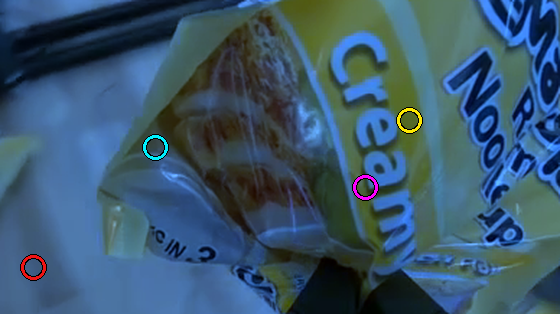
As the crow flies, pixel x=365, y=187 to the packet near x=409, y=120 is 15 mm.
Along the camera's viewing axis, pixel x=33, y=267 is 439 mm out.
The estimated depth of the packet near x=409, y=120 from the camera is 85 mm.
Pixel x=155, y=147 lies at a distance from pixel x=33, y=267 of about 409 mm.
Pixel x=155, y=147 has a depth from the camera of 102 mm.
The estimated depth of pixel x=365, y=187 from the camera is 86 mm.
